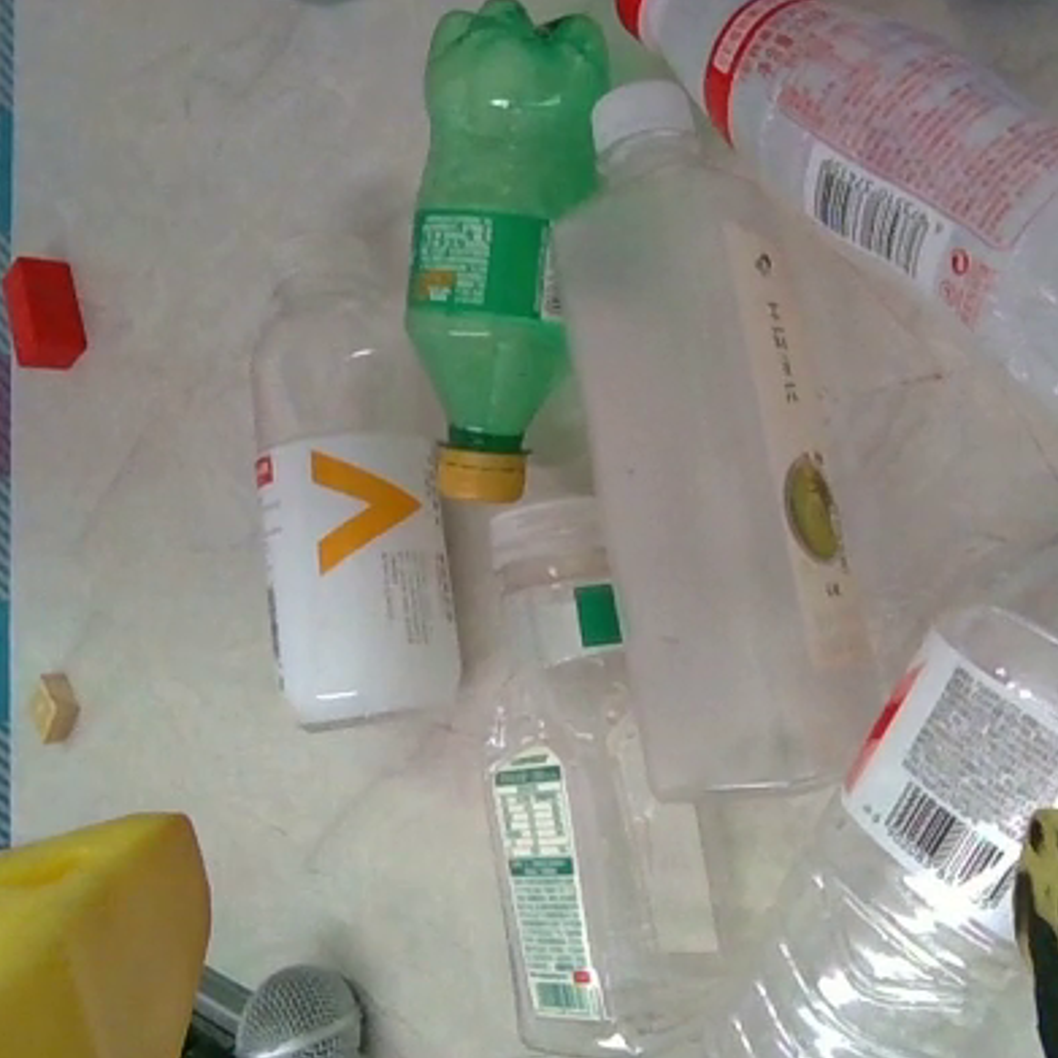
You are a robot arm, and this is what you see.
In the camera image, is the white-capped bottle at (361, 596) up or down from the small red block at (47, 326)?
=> down
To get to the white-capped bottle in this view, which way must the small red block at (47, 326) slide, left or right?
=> right
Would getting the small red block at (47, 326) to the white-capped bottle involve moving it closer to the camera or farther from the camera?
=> closer
